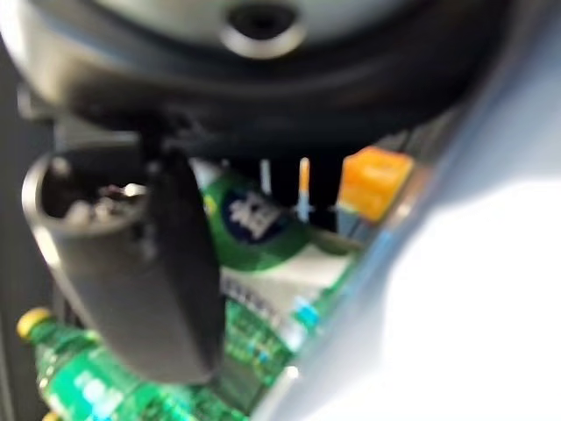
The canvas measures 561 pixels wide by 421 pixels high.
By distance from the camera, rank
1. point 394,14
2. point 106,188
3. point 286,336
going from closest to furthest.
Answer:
point 394,14 < point 106,188 < point 286,336

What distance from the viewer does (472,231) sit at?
0.050 metres

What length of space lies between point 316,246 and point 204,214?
4.5 cm

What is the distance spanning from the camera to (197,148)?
69 mm

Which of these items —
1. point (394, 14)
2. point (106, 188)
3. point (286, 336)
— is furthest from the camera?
point (286, 336)

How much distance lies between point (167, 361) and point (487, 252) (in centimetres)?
7.9

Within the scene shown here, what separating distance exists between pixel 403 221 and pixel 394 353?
34 millimetres

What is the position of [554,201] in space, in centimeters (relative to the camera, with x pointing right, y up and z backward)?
(3.8, 0.2, -3.6)

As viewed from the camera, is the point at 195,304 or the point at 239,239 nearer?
the point at 195,304

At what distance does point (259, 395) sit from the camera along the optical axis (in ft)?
0.291

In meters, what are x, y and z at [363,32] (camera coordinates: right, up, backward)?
(0.013, 0.028, -0.040)

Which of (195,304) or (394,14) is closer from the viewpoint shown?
(394,14)

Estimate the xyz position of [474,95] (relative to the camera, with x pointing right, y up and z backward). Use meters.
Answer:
(0.035, 0.022, -0.048)

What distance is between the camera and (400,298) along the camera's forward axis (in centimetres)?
7.0

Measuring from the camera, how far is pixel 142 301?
0.058 meters

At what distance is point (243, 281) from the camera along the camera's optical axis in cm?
8.9

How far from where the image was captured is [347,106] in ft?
0.160

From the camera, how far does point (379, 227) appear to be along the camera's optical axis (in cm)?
8.5

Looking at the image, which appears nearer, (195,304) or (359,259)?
(195,304)

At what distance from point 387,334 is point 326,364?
0.020 metres

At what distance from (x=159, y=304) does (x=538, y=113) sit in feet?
0.248

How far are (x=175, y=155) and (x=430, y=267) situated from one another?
6.6cm

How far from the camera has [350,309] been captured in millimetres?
78
